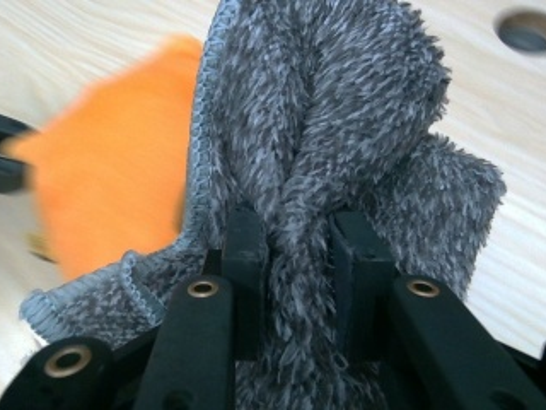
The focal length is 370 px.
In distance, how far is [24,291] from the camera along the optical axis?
225mm

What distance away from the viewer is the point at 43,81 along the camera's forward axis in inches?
11.93

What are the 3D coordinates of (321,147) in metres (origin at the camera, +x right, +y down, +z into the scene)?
(0.012, -0.014, 0.092)

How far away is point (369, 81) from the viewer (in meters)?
0.094

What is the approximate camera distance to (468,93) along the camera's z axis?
0.878 ft

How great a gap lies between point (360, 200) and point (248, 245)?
36mm

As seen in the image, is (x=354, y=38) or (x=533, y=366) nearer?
(x=533, y=366)

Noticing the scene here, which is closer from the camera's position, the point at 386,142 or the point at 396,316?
the point at 396,316

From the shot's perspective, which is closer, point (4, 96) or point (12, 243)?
point (12, 243)

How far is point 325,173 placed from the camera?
3.56 inches

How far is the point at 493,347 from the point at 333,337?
3.6 centimetres

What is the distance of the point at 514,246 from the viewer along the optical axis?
218mm

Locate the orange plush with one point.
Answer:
(111, 190)

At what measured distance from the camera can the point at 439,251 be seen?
0.329ft

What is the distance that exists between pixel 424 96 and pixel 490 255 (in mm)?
160

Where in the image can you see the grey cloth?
[326,111]

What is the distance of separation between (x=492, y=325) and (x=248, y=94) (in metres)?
0.187

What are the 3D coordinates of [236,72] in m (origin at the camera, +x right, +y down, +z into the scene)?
(-0.010, -0.035, 0.097)

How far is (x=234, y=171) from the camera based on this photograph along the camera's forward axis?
96 millimetres
